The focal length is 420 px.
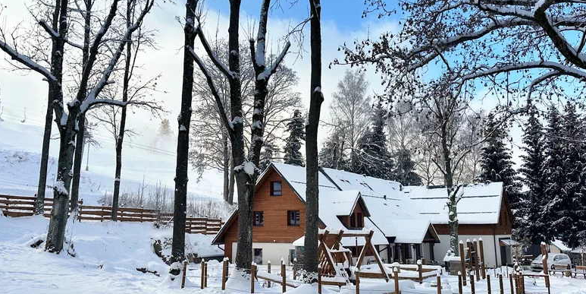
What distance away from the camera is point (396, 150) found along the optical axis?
4623 centimetres

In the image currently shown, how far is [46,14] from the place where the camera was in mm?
19023

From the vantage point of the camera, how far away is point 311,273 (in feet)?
37.2

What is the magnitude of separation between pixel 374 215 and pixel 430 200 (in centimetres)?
1069

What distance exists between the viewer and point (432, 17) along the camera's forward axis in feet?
24.3

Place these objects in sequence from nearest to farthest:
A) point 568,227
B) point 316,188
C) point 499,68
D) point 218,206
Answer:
point 499,68 → point 316,188 → point 568,227 → point 218,206

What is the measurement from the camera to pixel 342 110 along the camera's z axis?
39.1 metres

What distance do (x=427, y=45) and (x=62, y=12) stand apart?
14.2 meters

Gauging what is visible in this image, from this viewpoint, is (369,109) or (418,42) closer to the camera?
(418,42)

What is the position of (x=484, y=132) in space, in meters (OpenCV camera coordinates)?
(4.19, -0.31, 9.37)

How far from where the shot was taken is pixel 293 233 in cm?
2715

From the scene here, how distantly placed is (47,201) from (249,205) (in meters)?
23.0

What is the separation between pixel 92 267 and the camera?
14.6 m

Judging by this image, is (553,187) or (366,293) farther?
(553,187)

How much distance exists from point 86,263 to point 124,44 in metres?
8.23

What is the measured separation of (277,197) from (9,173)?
1174 inches

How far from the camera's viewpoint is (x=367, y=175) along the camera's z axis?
45895 mm

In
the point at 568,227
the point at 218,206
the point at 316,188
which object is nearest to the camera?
the point at 316,188

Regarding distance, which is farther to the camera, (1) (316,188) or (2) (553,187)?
(2) (553,187)

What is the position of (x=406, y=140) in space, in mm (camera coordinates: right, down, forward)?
(12027, -705, 45185)

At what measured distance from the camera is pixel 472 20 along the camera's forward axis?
750 centimetres

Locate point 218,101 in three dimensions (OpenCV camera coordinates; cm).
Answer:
(-227, -139, 1293)

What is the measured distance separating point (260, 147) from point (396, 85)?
574 centimetres
